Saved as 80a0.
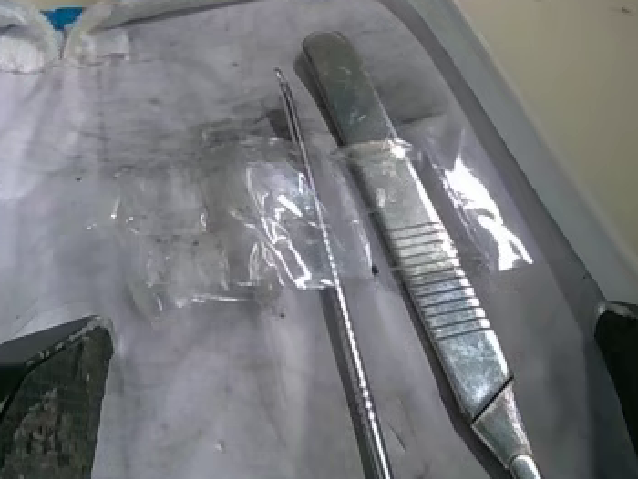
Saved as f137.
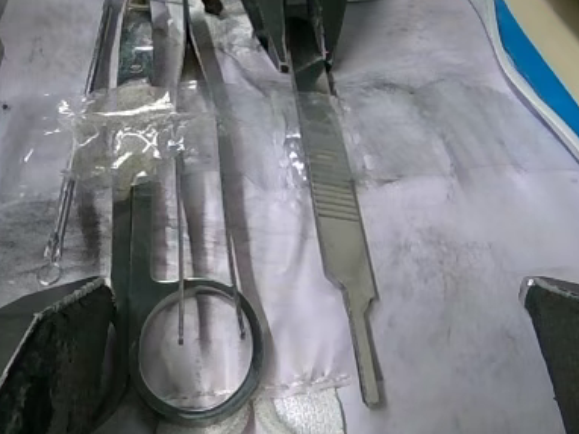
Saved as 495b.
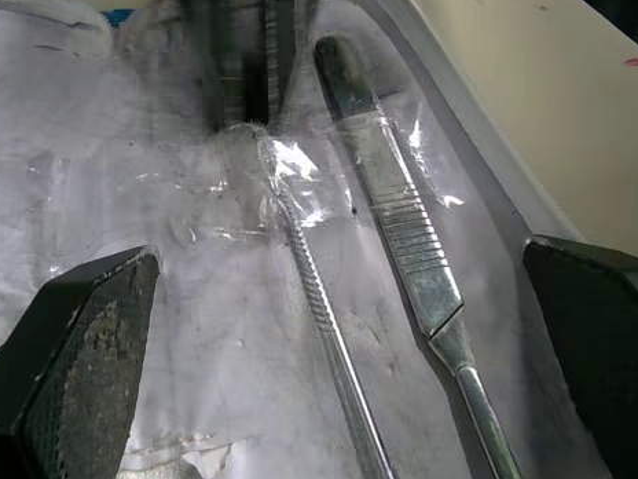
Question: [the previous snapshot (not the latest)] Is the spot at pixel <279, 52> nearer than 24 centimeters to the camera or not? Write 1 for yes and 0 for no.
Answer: 1

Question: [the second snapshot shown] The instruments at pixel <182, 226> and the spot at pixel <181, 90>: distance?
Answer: 4.2 centimeters

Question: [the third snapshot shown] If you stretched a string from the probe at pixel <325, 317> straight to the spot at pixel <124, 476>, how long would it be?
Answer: 4.0 centimeters

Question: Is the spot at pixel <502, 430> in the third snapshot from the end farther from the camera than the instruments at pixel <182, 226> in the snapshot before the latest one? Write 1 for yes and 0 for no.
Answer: 0

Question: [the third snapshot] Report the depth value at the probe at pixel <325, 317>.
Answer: 9.6 centimeters

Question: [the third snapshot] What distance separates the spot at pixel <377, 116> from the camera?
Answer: 12.4 centimeters

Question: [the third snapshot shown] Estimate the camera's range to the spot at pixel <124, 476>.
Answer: 8.1 centimeters

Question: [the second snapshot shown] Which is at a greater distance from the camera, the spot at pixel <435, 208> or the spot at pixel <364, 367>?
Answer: the spot at pixel <435, 208>

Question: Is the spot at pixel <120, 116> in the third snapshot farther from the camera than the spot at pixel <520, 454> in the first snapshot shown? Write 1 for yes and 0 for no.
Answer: 1

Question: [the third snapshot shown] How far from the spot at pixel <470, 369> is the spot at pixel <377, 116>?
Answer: 6.0 centimeters

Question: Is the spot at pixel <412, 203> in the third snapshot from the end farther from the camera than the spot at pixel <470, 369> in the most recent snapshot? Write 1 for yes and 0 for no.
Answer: 1

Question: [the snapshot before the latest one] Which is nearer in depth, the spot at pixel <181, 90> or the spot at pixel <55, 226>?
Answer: the spot at pixel <55, 226>

